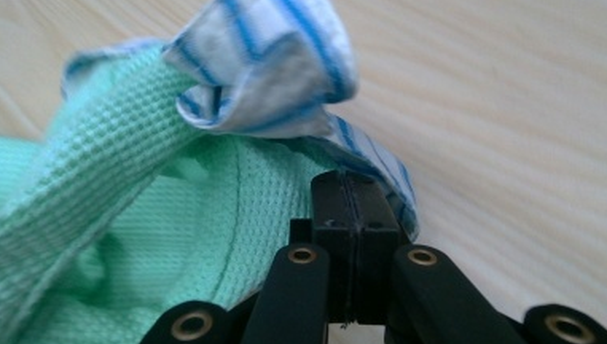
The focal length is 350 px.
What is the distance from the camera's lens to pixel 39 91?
0.163 m

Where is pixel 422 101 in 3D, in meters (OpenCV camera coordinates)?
(0.053, -0.032, 0.154)

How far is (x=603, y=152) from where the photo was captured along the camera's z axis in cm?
13.9

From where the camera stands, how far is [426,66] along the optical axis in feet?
0.539

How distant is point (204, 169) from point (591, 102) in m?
0.167

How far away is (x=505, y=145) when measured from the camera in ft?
0.466

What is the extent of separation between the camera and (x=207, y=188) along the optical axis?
10.5cm

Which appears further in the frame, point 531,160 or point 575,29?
point 575,29

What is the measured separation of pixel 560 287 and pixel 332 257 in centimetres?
9.2

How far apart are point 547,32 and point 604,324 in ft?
0.455

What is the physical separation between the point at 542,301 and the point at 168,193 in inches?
4.96

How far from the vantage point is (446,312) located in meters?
0.054

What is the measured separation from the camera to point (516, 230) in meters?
0.125

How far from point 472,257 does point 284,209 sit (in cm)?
7.2

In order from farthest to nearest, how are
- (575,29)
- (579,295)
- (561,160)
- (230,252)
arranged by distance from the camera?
(575,29), (561,160), (579,295), (230,252)

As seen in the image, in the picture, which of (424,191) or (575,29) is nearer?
(424,191)

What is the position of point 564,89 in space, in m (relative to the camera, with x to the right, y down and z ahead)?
(0.119, -0.037, 0.155)

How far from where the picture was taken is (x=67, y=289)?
0.090 meters

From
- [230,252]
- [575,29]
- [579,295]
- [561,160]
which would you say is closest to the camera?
[230,252]

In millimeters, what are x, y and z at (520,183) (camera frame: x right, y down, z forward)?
(85, 5, 134)

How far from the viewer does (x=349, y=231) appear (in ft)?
0.240
